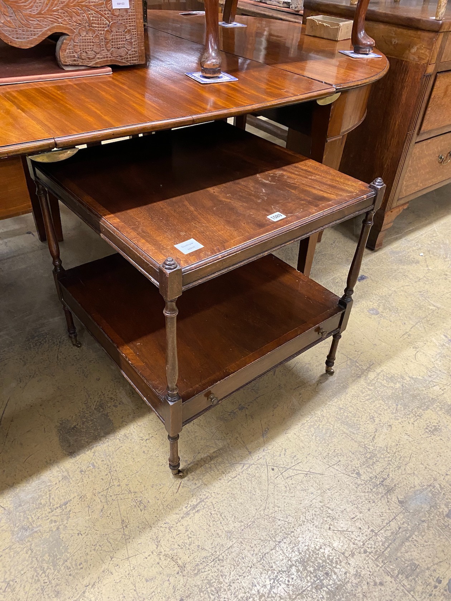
Measured from the camera, the white square coaster at [212, 79] is 1.45 m away.
The upper tier shelf at [200, 196] appears at a camera distance of 1.38 m.
Measured in 3D, the distance from the white square coaster at [212, 79] to the spot at pixel [367, 414] is 0.91 m.
The distance between the lens and the cardboard box at [328, 27] is 1.92 m.
Of the spot at pixel [398, 136] and the spot at pixel [367, 414], the lower depth value goes to the spot at pixel [367, 414].
Of the spot at pixel [329, 389] and the spot at pixel [314, 204], the one with the larger depth is the spot at pixel [329, 389].
The camera is separated from the lower tier shelf at [206, 324] by 1.53 m.
The straight-line distance between the lower tier shelf at [206, 324] and the cardboard box at [328, 27] is 1.02 m.
